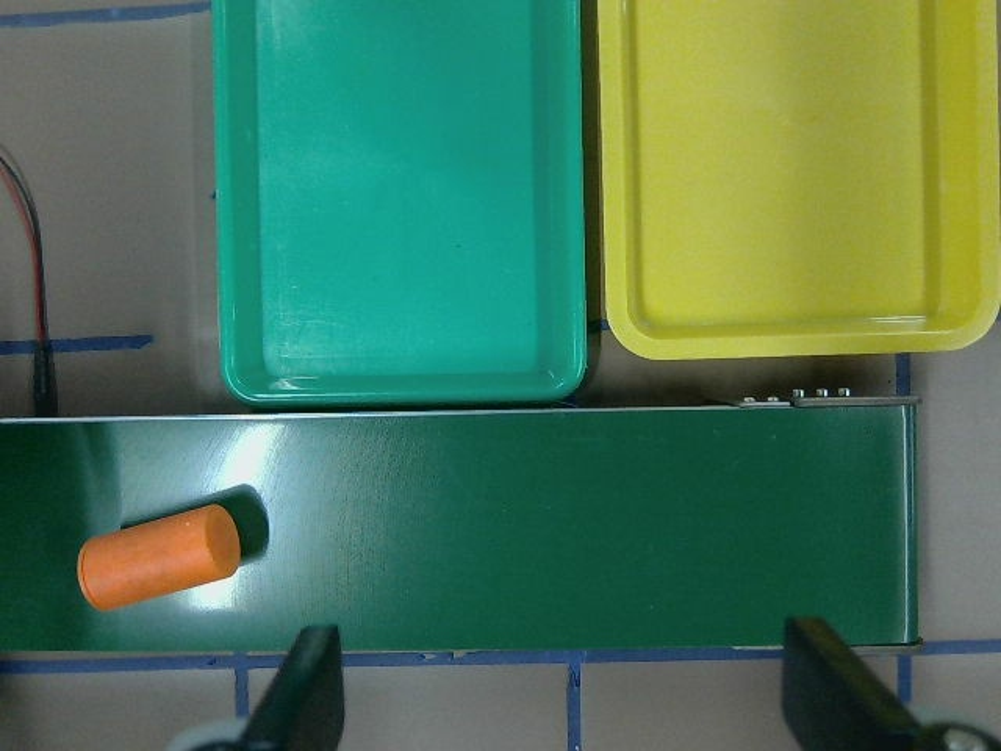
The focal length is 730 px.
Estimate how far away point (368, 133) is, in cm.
51.8
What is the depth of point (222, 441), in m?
0.461
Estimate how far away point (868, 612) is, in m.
0.453
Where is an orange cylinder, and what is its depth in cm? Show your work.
Location: (172, 554)
Endpoints: (78, 580), (236, 536)
Size in pixels = sqrt((236 - 78)**2 + (580 - 536)**2) = 164 px
True size ~ 9.8 cm
Distance from the camera = focal length * true size / size in pixels = 730 * 9.8 / 164 = 43.6 cm
